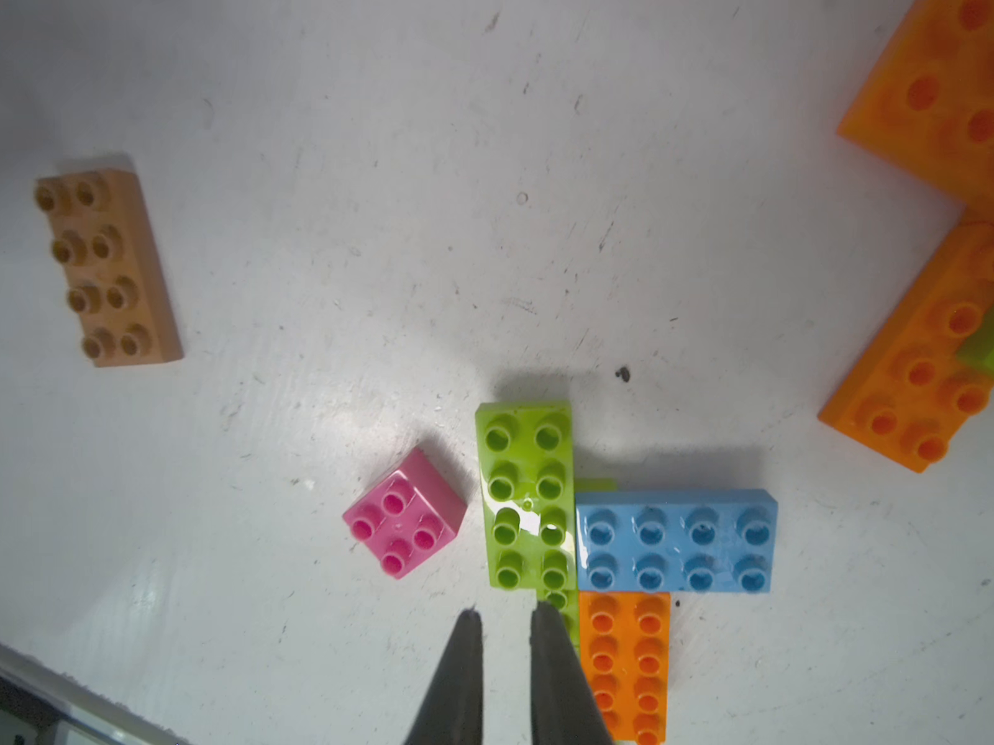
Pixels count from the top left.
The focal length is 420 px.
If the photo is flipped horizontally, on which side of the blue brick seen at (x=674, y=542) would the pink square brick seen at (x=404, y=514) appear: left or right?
right
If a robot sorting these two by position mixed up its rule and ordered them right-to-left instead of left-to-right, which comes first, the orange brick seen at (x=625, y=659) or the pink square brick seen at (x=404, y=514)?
the orange brick
